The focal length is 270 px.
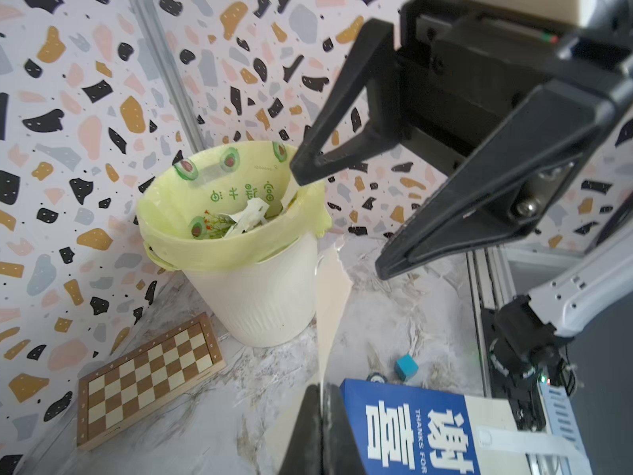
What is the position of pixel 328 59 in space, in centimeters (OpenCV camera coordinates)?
(2.5, -32.8, 54.0)

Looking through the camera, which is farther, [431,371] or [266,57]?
[266,57]

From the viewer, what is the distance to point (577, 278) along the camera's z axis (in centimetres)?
34.3

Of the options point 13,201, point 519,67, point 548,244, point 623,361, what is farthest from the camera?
point 548,244

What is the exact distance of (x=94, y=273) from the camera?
1.784 ft

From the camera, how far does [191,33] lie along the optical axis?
0.580m

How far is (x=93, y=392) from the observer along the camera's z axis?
1.573 ft

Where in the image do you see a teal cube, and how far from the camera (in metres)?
(405,365), 0.461 metres

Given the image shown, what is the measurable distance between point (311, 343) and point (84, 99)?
591 mm

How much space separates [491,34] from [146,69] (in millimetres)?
696

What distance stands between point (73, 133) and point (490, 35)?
630 mm

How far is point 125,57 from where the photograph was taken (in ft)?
1.804

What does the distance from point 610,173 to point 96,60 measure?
98.2cm

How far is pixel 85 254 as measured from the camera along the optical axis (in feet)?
1.722

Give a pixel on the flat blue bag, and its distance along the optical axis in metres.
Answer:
(422, 428), 0.359 metres

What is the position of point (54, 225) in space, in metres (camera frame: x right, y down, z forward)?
(-0.449, -0.019, 0.475)

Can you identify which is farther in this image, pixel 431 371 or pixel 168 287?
pixel 168 287

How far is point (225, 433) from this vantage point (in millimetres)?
440

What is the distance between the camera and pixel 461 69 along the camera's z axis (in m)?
0.118
